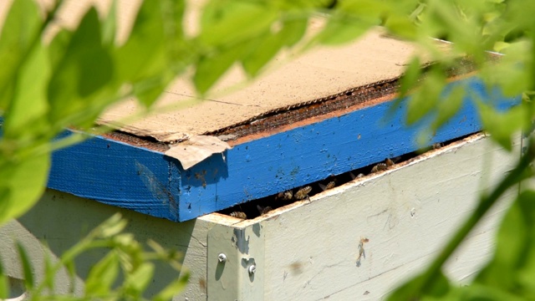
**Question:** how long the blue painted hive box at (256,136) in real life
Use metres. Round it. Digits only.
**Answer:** 0.5

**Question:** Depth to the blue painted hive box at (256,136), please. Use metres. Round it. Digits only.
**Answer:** 1.2

